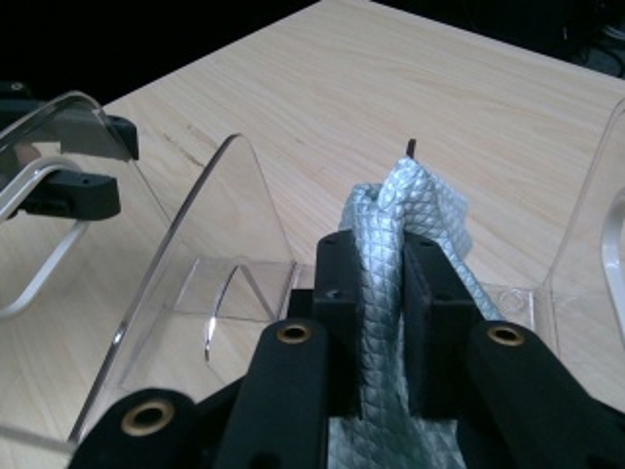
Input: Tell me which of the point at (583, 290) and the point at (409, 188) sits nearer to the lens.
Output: The point at (409, 188).
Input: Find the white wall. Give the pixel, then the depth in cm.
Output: Not found.
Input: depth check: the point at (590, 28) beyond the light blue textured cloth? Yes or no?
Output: Yes.
